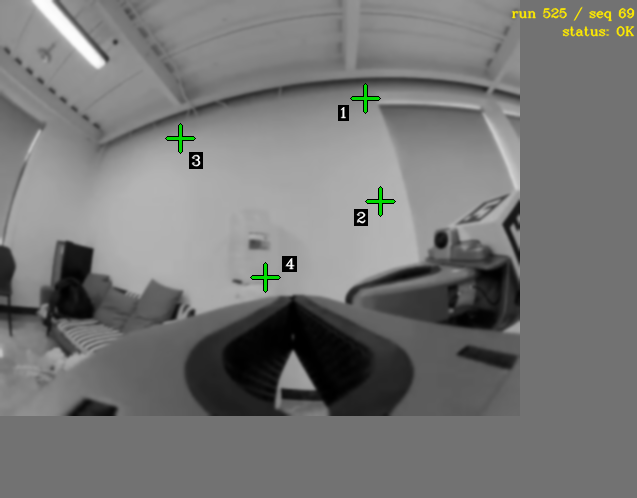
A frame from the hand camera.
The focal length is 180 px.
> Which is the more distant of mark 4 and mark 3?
Mark 3 is the farther one.
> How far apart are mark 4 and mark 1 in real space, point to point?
approx 6 feet
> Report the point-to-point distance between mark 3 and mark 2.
Somewhere around 7 feet.
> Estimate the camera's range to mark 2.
Somewhere near 4 feet.
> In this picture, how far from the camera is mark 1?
That's 5 feet.
